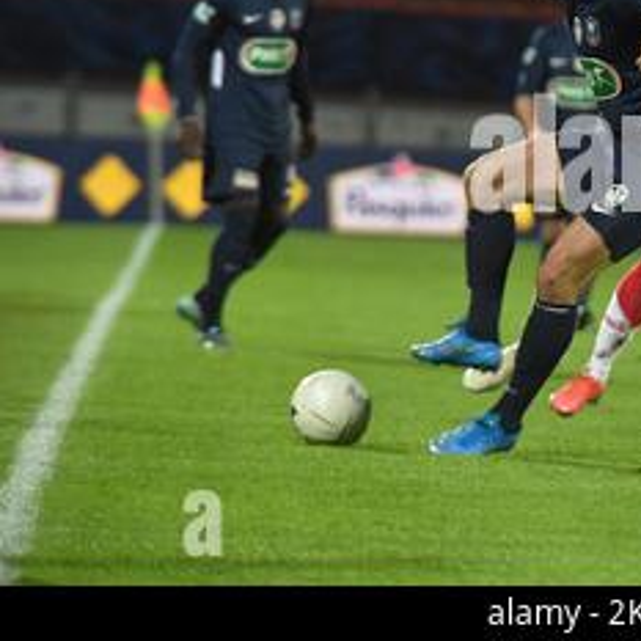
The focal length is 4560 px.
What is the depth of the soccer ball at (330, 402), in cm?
1684.4
